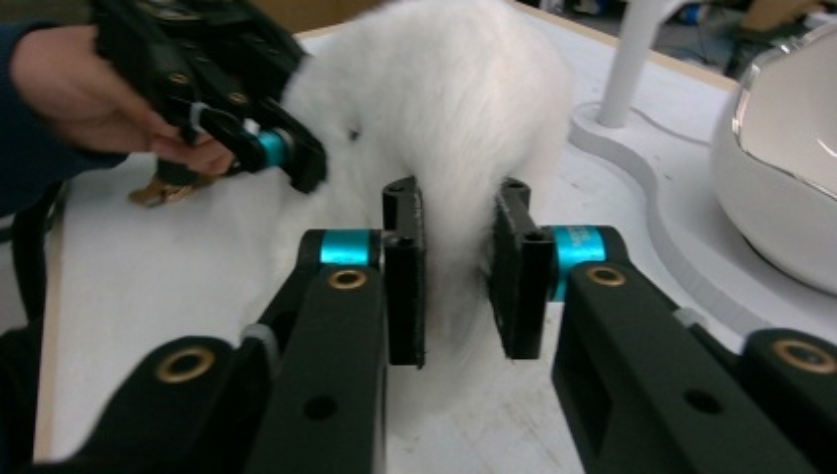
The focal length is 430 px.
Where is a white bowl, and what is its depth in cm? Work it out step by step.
Pixel: (774, 147)
Opposite edges: (774, 50), (774, 263)
Apparent size = 263 - 50 = 213 px
Physical size ~ 9.5 cm
Distance from the camera = focal length * physical size / apparent size = 430 * 9.5 / 213 = 19.2 cm
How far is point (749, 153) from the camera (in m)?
0.178
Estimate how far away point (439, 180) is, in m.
0.103
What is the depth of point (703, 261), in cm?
20.9
